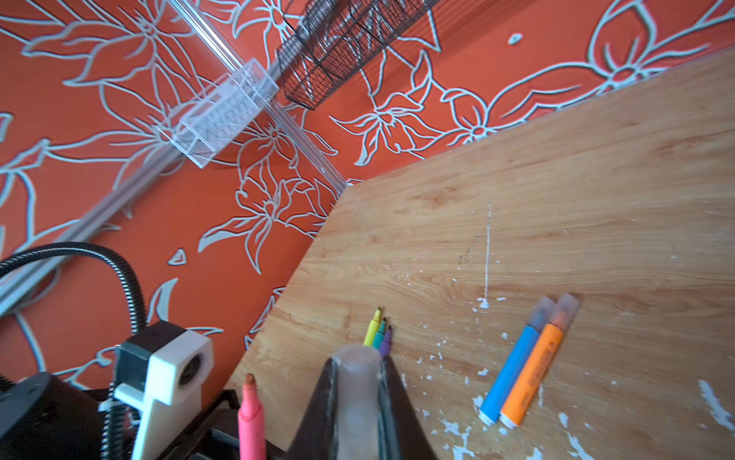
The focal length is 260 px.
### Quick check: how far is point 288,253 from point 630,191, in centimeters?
Approx. 75.7 centimeters

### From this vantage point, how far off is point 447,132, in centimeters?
Approx. 62.6 centimeters

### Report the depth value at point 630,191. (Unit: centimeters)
Approx. 29.6 centimeters

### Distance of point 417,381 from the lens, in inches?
Approx. 12.6 inches

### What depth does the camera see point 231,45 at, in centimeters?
Approx. 72.9 centimeters

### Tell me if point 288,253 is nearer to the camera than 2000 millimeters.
Yes

